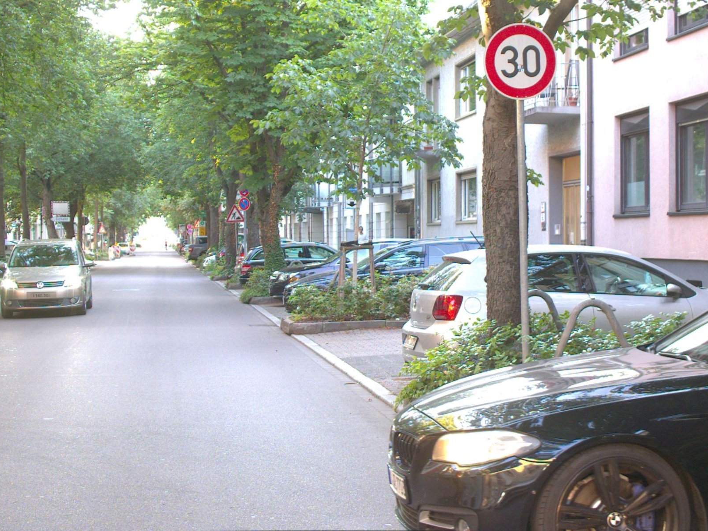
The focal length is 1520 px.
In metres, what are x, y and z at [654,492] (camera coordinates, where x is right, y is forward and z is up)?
(1.34, 6.78, -1.00)

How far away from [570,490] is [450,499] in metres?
0.51

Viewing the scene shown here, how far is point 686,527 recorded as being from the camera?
654cm

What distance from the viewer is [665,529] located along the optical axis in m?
6.72

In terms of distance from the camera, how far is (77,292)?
3169 cm

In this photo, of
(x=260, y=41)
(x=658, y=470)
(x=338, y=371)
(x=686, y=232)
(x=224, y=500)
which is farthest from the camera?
(x=260, y=41)

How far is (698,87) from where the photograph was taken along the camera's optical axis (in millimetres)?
25504

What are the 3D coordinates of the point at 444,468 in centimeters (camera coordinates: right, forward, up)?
(40, 677, -90)

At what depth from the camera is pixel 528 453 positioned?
6.60m

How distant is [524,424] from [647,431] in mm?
527

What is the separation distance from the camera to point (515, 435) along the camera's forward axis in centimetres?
656

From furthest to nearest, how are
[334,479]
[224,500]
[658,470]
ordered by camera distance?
[334,479], [224,500], [658,470]

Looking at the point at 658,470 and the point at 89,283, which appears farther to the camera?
the point at 89,283

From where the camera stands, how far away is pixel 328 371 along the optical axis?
60.4ft

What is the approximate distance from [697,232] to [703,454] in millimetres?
19619

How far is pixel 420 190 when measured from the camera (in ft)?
179

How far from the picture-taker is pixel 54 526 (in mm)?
8066

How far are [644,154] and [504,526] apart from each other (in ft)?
78.1

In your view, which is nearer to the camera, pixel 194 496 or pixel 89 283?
pixel 194 496

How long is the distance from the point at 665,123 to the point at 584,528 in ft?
70.3

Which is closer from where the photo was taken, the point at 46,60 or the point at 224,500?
the point at 224,500

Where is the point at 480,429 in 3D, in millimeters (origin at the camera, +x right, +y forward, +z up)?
(561, 6717, -720)

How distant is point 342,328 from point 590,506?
60.6ft
